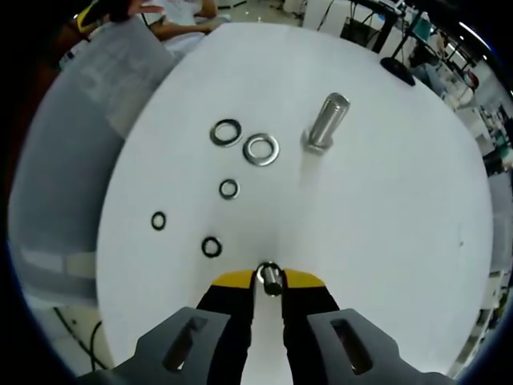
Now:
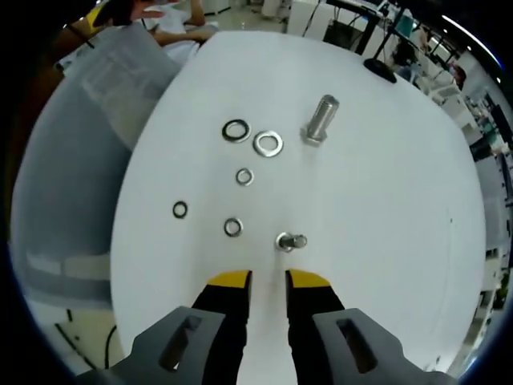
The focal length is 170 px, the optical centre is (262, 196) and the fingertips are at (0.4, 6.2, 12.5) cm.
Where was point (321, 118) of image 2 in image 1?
[326, 121]
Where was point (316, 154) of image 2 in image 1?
[318, 164]
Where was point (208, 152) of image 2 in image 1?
[194, 158]
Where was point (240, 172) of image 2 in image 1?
[224, 184]
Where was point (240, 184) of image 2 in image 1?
[224, 197]
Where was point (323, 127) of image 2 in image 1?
[329, 132]
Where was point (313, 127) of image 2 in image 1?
[317, 132]
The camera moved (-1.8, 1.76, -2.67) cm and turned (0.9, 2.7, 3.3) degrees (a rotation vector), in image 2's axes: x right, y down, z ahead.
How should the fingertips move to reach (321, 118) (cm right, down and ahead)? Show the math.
Match in image 1: (326, 121)
Lens distortion: too large to triangulate
Depth ≈ 15.6 cm
Right of the camera ≈ 6.1 cm
Down from the camera ≈ -8.1 cm
From the fingertips = (right, down, depth) − fingertips = (6.1, -8.1, 15.6) − (0.4, 6.2, 12.5) = (5.7, -14.3, 3.1) cm
If I closed now, would that point be between the fingertips? no
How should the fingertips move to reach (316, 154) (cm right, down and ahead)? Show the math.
Match in image 1: (318, 164)
Lens distortion: too large to triangulate
Depth ≈ 19.1 cm
Right of the camera ≈ 6.4 cm
Down from the camera ≈ -5.0 cm
From the fingertips = (right, down, depth) − fingertips = (6.4, -5.0, 19.1) − (0.4, 6.2, 12.5) = (6.0, -11.2, 6.6) cm
If I closed now, would that point be between the fingertips? no
